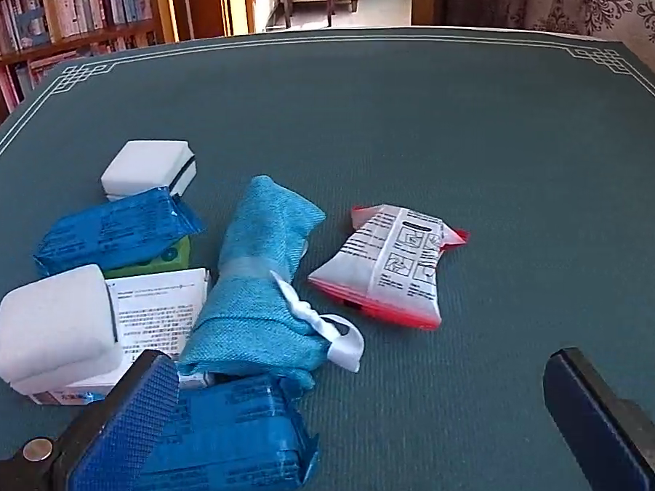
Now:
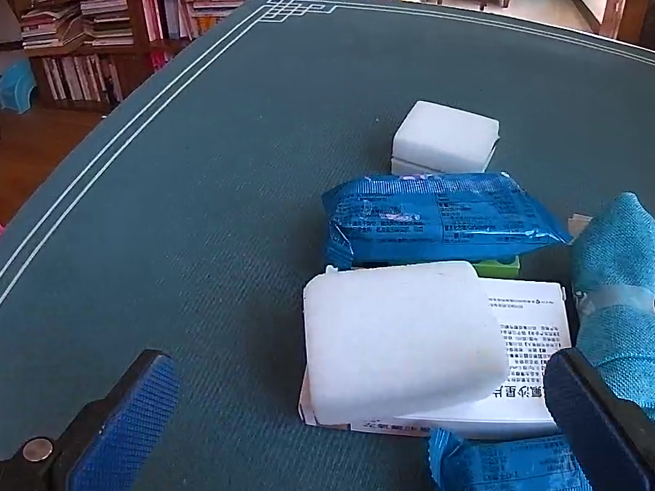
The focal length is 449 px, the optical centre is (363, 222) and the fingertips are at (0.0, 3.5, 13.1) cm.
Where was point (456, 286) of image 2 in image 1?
[79, 285]
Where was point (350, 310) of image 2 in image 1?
[14, 316]
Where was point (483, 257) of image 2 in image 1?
[147, 258]
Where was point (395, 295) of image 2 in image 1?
[42, 298]
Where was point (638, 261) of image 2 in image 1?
[262, 234]
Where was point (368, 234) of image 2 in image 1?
[53, 258]
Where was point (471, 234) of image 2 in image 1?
[117, 243]
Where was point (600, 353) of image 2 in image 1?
[200, 319]
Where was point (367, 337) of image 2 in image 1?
[19, 334]
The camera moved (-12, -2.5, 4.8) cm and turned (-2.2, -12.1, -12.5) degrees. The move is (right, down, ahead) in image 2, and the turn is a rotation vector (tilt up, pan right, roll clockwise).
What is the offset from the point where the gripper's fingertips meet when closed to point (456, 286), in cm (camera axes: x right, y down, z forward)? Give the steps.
Match in image 1: (79, 285)
Lens distortion: too large to triangulate
Estimated depth ≈ 14.3 cm
Right of the camera = (x - centre x) * depth / focal length = (456 - 363) * 14.3 / 449 = 3.0 cm
Down from the camera = (y - centre y) * depth / focal length = (286 - 222) * 14.3 / 449 = 2.0 cm
Offset = (right, down, depth) - fingertips = (3.0, 2.0, 14.3) - (0.0, 3.5, 13.1) = (3.0, -1.5, 1.2) cm
Would the fingertips close on that exact spot? no
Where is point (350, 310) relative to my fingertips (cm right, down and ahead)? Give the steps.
Match in image 1: (14, 316)
Lens distortion: too large to triangulate
Estimated depth ≈ 13.7 cm
Right of the camera = (x - centre x) * depth / focal length = (350 - 363) * 13.7 / 449 = -0.4 cm
Down from the camera = (y - centre y) * depth / focal length = (310 - 222) * 13.7 / 449 = 2.7 cm
Offset = (right, down, depth) - fingertips = (-0.4, 2.7, 13.7) - (0.0, 3.5, 13.1) = (-0.4, -0.8, 0.6) cm
Would the fingertips close on that exact spot? maybe
